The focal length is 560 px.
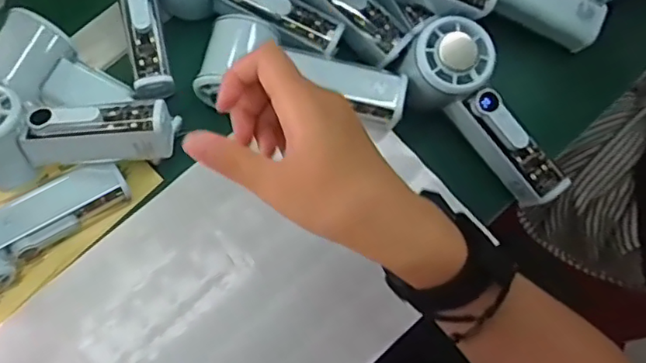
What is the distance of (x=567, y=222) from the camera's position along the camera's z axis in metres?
0.739

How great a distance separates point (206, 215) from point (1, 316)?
17.0cm

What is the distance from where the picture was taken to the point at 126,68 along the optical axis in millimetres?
416

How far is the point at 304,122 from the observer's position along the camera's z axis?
0.950ft

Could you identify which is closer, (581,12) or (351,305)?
(351,305)

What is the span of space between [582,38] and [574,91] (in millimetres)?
54

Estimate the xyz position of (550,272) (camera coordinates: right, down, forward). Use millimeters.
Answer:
(302, 126, 829)

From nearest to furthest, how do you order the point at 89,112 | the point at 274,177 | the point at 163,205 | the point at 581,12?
1. the point at 274,177
2. the point at 89,112
3. the point at 163,205
4. the point at 581,12

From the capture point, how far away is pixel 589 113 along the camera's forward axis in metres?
0.541

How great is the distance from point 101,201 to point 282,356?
175 mm

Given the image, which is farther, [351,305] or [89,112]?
[351,305]

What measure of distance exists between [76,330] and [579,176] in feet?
1.929

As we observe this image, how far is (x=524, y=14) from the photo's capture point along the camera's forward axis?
1.625 feet

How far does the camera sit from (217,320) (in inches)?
15.87

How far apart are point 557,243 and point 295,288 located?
46.0cm

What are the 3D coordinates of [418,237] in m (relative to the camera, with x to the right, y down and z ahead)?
(0.047, 0.030, 0.303)

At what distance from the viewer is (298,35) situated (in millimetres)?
440

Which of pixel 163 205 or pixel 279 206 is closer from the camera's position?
pixel 279 206

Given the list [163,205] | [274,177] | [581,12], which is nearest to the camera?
[274,177]

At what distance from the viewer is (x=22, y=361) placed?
0.365 meters

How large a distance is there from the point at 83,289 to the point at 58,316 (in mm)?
26

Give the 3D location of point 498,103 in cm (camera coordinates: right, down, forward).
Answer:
(12.5, -5.7, 44.5)

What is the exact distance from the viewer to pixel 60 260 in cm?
39.7
